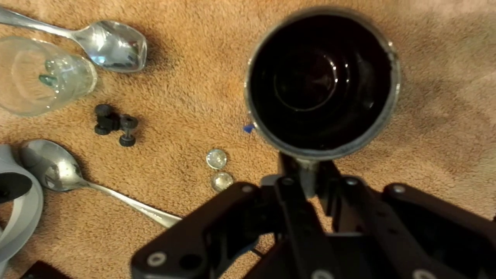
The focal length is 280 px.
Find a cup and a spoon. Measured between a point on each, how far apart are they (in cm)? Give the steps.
Cup: pixel (47, 76), depth ≈ 21.4 cm
Spoon: pixel (112, 43), depth ≈ 21.5 cm
Gap in the image plane ≈ 5.5 cm
Depth gap = 21.5 - 21.4 = 0.1 cm
Total distance = sqrt(gap in the image plane^2 + depth gap^2) = sqrt(5.5^2 + 0.1^2) = 5.5 cm
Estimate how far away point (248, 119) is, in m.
0.25
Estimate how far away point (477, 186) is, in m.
0.27
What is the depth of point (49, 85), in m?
0.22
